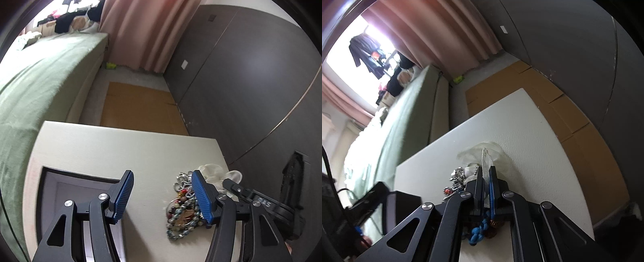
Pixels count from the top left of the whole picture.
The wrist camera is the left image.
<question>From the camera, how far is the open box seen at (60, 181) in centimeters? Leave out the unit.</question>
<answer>12.9</answer>
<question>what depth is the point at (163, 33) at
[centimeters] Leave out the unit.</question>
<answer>97.7</answer>
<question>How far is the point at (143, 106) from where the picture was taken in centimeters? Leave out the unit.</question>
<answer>100.9</answer>
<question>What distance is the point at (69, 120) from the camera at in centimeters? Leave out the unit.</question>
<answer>39.7</answer>
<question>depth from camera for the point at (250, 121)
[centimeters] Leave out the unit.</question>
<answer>51.4</answer>
